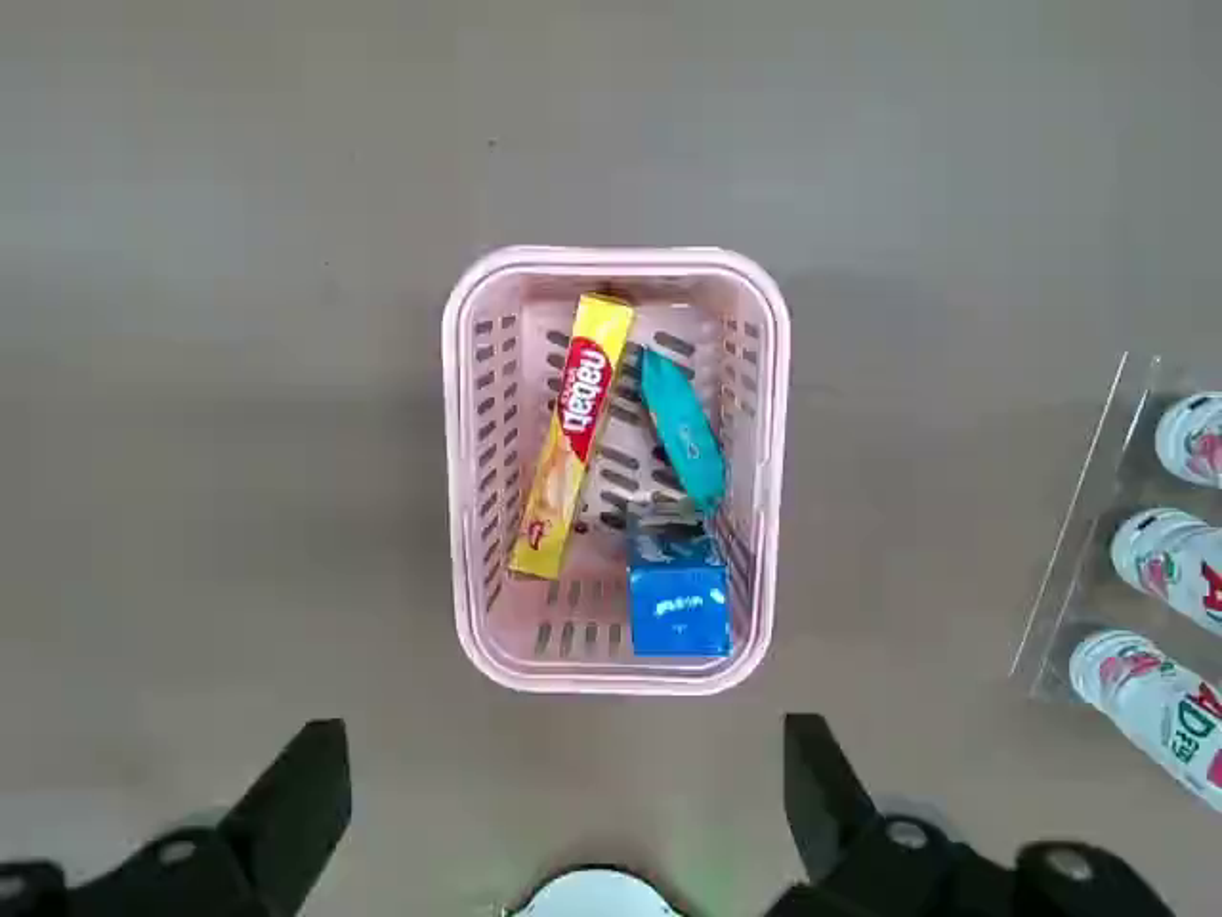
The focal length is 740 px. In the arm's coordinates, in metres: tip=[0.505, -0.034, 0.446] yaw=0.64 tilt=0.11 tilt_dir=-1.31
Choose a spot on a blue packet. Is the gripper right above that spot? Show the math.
Blue packet: pixel (680, 604)
Going straight down, the gripper lands at: (627, 409)
Error right in the picture: about 0.036 m
Error up in the picture: about -0.089 m
Picture right, in the arm's axes = (cos(yaw), sin(yaw)) = (cos(0.64), sin(0.64)) = (0.802, 0.597)
Picture up, in the arm's axes = (-sin(yaw), cos(yaw)) = (-0.597, 0.802)
Move = error right * picture right + error up * picture up = 0.036 * (0.802, 0.597) + (-0.089) * (-0.597, 0.802) = (0.082, -0.050) m
Target = tip + move = (0.505, -0.034) + (0.082, -0.050) = (0.587, -0.084) m
Length of the move = sqrt(0.082^2 + (-0.050)^2) = 0.096 m
Lined up (within 0.02 m)? 0.096 >= 0.02, so no
